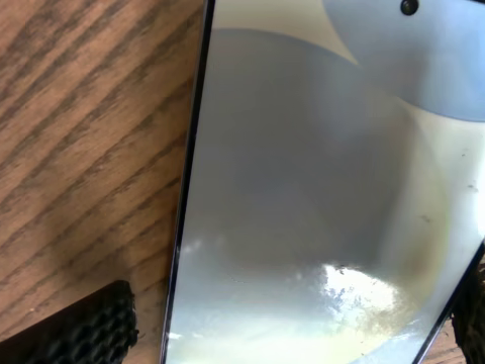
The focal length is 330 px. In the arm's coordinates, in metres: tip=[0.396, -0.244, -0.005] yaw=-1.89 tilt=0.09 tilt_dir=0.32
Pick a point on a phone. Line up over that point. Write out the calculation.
Phone: pixel (381, 105)
Where the gripper would land: (281, 297)
Error right in the picture ~ 0.022 m
Error up in the picture ~ 0.056 m
Picture right, in the arm's axes = (cos(yaw), sin(yaw)) = (cos(-1.89), sin(-1.89)) = (-0.314, -0.949)
Picture up, in the arm's axes = (-sin(yaw), cos(yaw)) = (0.949, -0.314)
Move = error right * picture right + error up * picture up = 0.022 * (-0.314, -0.949) + 0.056 * (0.949, -0.314) = (0.046, -0.038) m
Target = tip + move = (0.396, -0.244) + (0.046, -0.038) = (0.442, -0.282) m
Length of the move = sqrt(0.046**2 + (-0.038)**2) = 0.060 m
Lined up before the move (within 0.02 m)? 0.060 >= 0.02, so no
